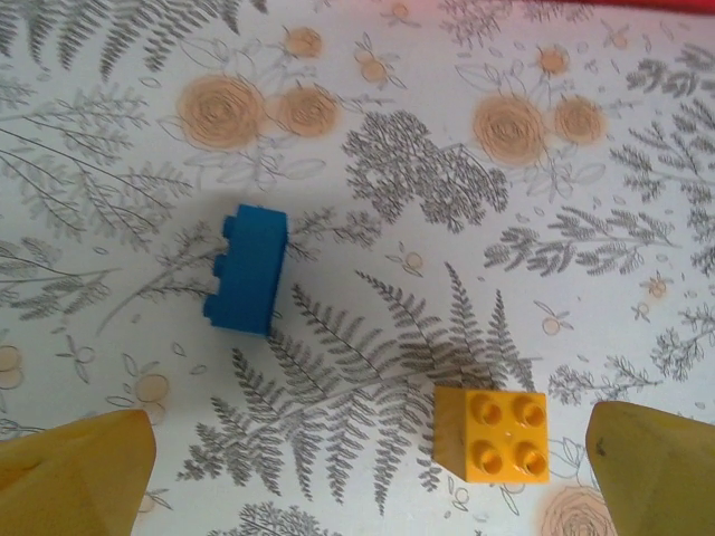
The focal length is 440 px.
Should the camera swing left or right to carry the yellow block located at 493,433 away from the centre of the view?
A. left B. right
Answer: A
Does a tool sliding straight from the yellow block located at 493,433 to the blue block located at 248,268 move toward the image's right edge?
A. no B. yes
Answer: A
